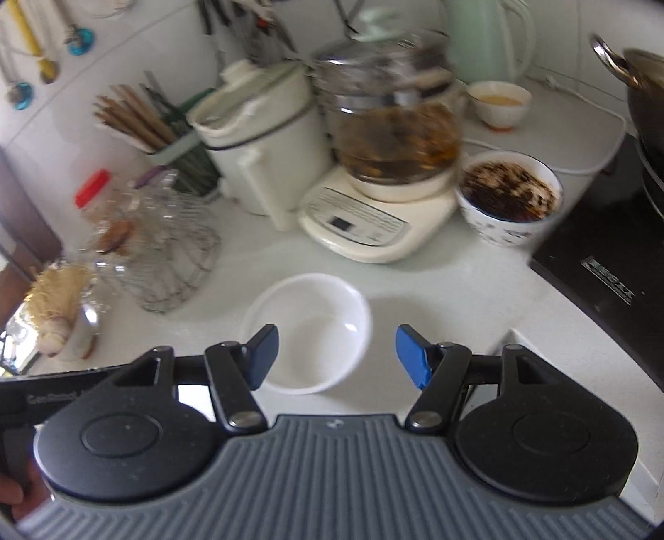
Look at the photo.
Need depth of the spot at (119, 393) from the camera. [inches] Round it. Don't use digits. Answer: two inches
Who's closer to the camera, the spot at (101, 253) or the spot at (118, 57)? Answer: the spot at (101, 253)
Depth estimate for the spot at (121, 219), please. [inches] Round it. Don't use digits. Answer: thirteen inches
What depth would a depth sensor at the camera report for the spot at (222, 251), in inches? Round it. Don't use digits. Answer: seventeen inches
What's nearer the camera in this picture, the spot at (458, 493) or the spot at (289, 201)? Answer: the spot at (458, 493)
